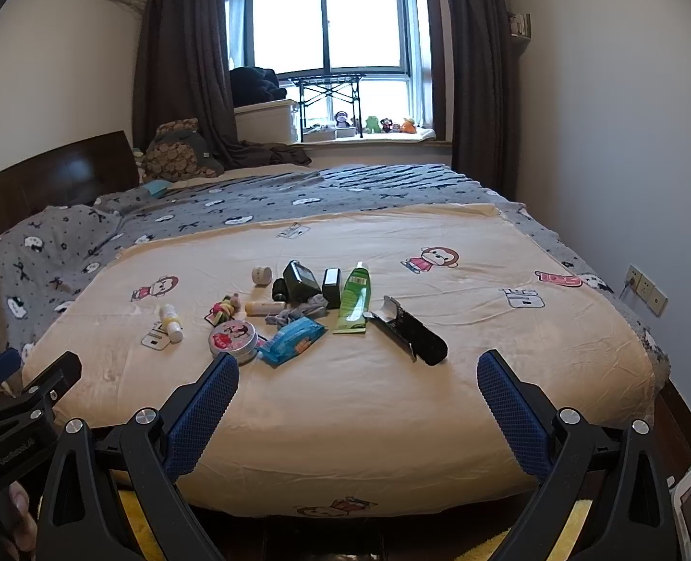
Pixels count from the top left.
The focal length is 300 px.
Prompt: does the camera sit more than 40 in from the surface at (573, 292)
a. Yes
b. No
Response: b

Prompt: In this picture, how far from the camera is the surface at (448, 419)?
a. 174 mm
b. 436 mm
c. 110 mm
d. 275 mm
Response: d

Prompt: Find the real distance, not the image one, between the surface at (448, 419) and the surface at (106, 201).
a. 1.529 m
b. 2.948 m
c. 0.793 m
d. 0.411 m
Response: a

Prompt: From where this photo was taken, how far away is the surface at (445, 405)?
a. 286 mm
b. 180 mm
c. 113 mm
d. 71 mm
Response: a

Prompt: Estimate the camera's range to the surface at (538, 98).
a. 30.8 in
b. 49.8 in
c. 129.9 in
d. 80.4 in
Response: b

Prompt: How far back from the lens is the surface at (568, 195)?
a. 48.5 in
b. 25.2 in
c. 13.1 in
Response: a

